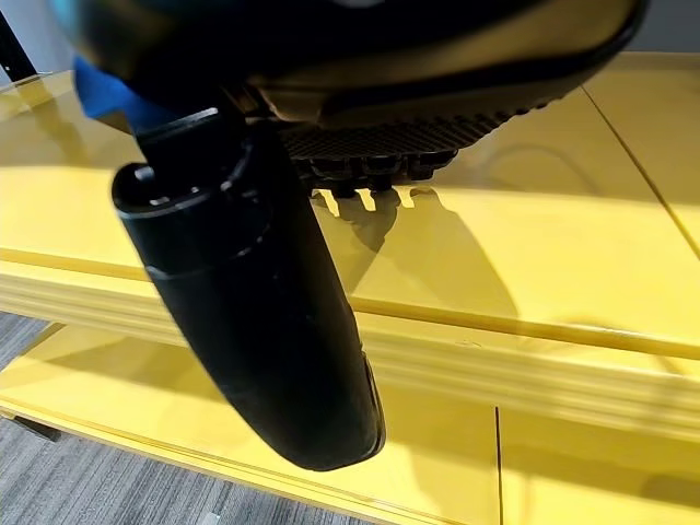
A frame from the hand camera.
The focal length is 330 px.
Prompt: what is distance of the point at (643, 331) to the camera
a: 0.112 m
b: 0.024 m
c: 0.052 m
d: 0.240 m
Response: a

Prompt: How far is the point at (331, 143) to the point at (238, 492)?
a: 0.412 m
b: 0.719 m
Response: b

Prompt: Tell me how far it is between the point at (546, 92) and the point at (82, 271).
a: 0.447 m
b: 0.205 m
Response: b

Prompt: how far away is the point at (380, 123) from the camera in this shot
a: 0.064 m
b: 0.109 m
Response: a

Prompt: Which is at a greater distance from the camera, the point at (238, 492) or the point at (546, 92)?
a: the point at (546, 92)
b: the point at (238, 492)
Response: b

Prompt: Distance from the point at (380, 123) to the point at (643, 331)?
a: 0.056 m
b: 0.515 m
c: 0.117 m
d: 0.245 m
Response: c

